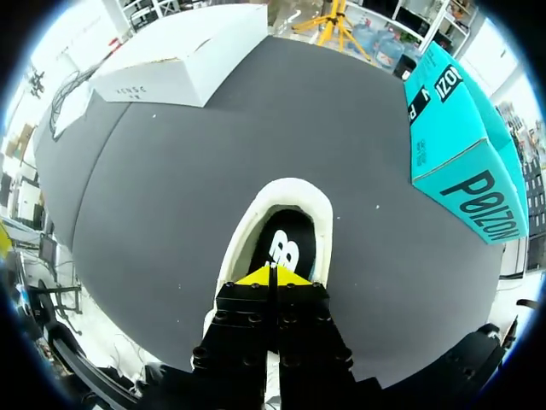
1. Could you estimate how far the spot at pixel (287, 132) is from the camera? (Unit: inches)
It's about 9.4 inches away.
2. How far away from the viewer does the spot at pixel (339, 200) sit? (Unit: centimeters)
That's 21.7 centimeters.
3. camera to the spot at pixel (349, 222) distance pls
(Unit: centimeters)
Close to 21.1 centimeters.
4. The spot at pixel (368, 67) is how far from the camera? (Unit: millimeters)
I'd say 287 millimeters.
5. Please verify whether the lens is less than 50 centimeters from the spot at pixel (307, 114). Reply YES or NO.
YES
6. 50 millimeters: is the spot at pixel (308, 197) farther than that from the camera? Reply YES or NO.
YES
